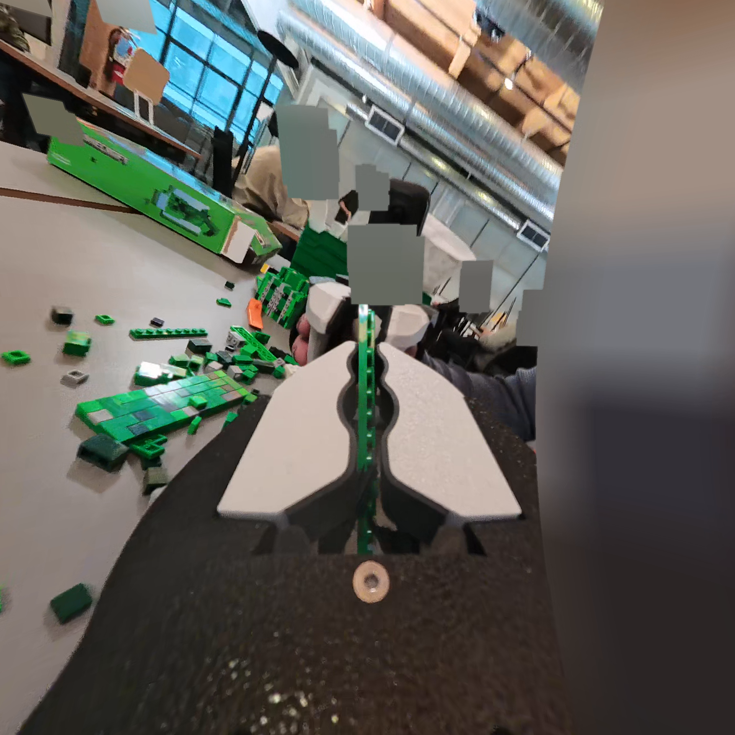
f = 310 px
Compared with the tiled green assembly at (159, 402), is the grey table at (119, 278) closer to the camera? Answer in JSON.
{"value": false}
Need depth of the studded green strip at (169, 332) from the camera. (Unit: inches) A rough figure will do. Answer in JSON.
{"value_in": 10}
Estimate depth: the point at (238, 379). (Unit: inches) A rough figure will do. Answer in JSON.
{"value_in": 10}
